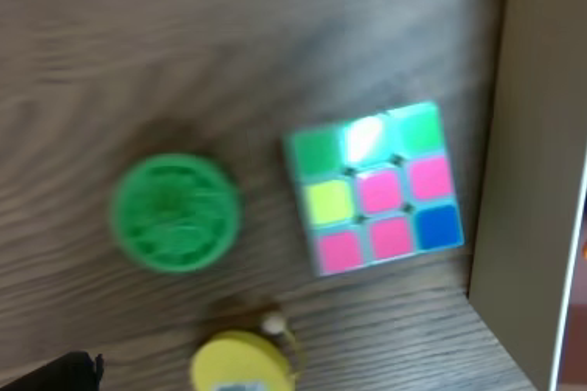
If x increases rightward in the image, is the image x of the green round disc minus the image x of the colour puzzle cube @ <370, 168> positive or negative?
1) negative
2) positive
=> 1
From the viewpoint of someone looking back toward the camera, is the green round disc left of the colour puzzle cube @ <370, 168>?
1) no
2) yes
=> 1
